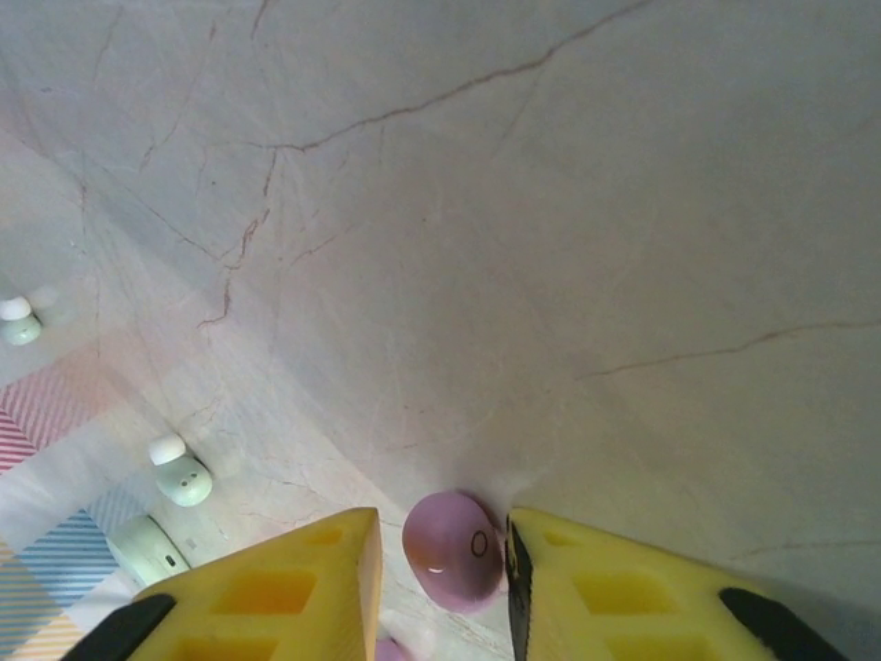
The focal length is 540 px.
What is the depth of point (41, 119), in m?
0.127
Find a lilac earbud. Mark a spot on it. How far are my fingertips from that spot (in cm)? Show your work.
Where the fingertips would meet: pixel (442, 536), depth ≈ 9.3 cm
Lilac earbud: pixel (450, 550), depth ≈ 8.9 cm
Forward = object depth − fingertip depth = 8.9 − 9.3 = -0.4 cm
Right of the fingertips ≈ 0.1 cm
Down from the fingertips ≈ 0.1 cm
Straight-line distance = √(forward² + right² + down²) = √((-0.4)² + 0.1² + 0.1²) = 0.4 cm
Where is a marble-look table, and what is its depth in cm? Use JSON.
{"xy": [580, 207], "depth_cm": 5.5}
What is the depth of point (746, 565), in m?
0.066
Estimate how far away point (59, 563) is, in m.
0.641
